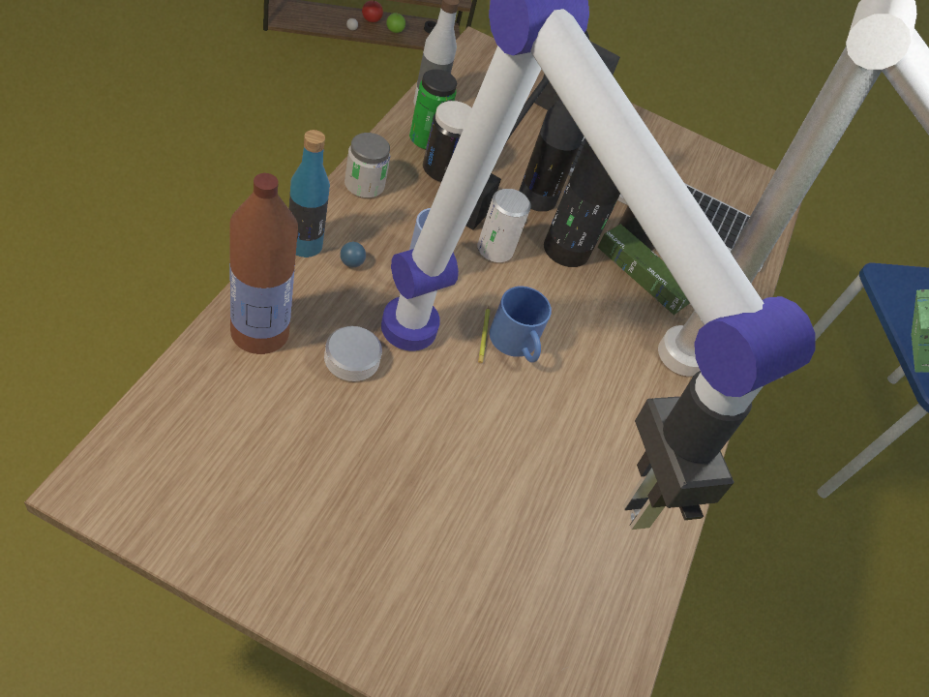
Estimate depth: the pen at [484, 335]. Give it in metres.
1.39
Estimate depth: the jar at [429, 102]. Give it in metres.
1.55
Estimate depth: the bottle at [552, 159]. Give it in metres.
1.51
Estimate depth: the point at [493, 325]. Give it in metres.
1.39
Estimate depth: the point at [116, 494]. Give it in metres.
1.12
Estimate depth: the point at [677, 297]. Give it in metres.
1.50
